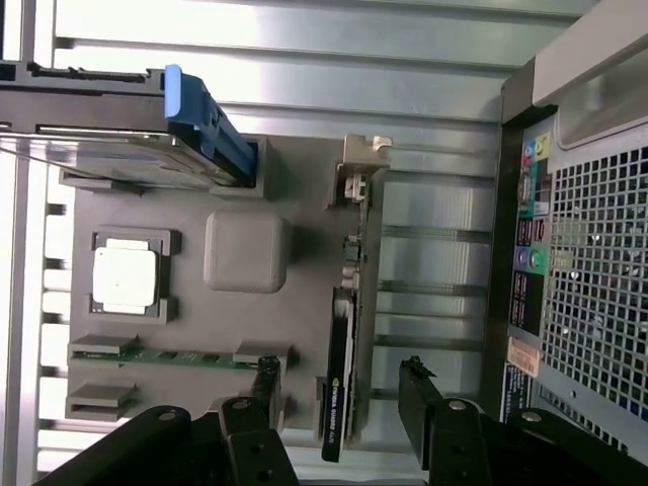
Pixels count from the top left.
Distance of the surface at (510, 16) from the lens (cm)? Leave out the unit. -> 28.3
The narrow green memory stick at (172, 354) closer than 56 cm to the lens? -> yes
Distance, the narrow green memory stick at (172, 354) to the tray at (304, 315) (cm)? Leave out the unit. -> 9.5
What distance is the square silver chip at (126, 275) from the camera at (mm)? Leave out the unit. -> 268
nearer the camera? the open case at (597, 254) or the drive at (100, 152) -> drive
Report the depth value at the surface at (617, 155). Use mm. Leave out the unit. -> 180
